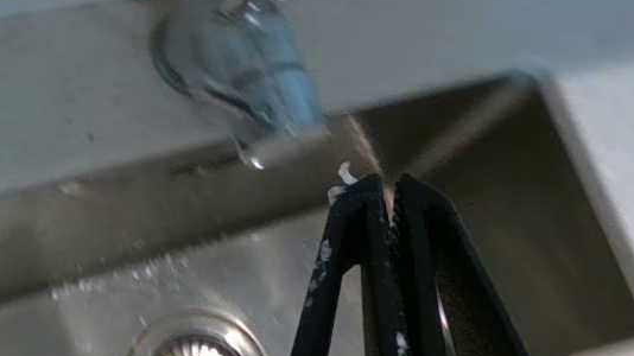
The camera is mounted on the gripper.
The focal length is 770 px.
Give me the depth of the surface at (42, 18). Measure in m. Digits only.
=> 0.419
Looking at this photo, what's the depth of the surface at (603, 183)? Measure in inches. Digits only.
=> 21.8
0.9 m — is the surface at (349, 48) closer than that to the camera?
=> yes
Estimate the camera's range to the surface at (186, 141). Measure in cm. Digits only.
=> 43.7
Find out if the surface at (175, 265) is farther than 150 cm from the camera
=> no
